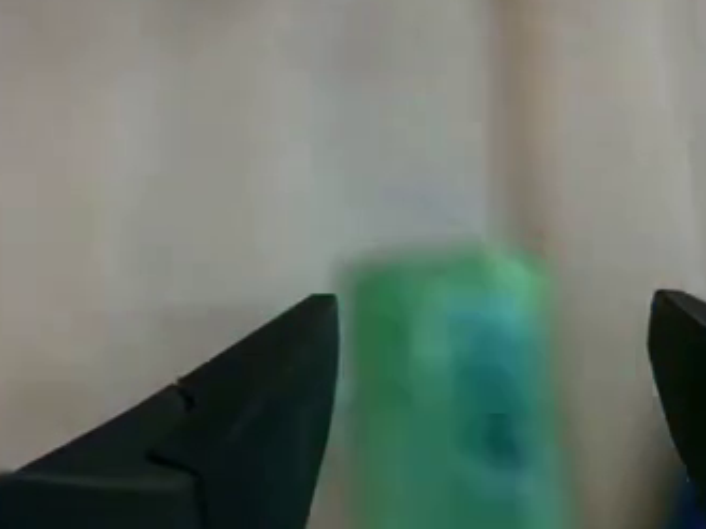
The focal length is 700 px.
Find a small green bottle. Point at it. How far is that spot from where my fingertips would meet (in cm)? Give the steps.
Where the fingertips would meet: at (510, 329), depth ≈ 10.9 cm
Small green bottle: at (463, 523), depth ≈ 10.8 cm
Ahead = object depth − fingertip depth = 10.8 − 10.9 = -0.1 cm
Right of the fingertips ≈ -0.7 cm
Down from the fingertips ≈ 3.0 cm
Distance = √(ahead² + right² + down²) = √((-0.1)² + (-0.7)² + 3.0²) = 3.1 cm
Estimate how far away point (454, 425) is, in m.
0.111
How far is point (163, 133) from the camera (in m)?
0.154
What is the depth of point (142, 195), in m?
0.150
